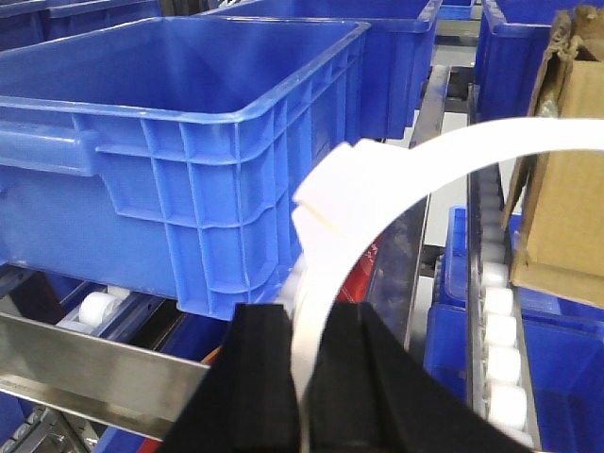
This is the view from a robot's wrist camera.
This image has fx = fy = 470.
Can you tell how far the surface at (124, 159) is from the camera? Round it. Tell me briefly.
32 centimeters, roughly.
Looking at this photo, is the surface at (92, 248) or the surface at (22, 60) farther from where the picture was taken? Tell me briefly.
the surface at (22, 60)
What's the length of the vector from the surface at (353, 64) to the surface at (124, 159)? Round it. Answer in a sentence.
I'd say 32 centimeters.
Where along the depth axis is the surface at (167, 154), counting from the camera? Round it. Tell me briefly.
30 centimeters, roughly.
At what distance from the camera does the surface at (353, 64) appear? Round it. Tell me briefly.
54 centimeters from the camera.
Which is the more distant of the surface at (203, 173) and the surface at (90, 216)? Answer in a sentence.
It would be the surface at (90, 216).
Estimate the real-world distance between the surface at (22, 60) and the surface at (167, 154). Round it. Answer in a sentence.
The distance is about 30 centimeters.
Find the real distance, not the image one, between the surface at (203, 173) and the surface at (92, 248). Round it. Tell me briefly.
Approximately 14 centimeters.
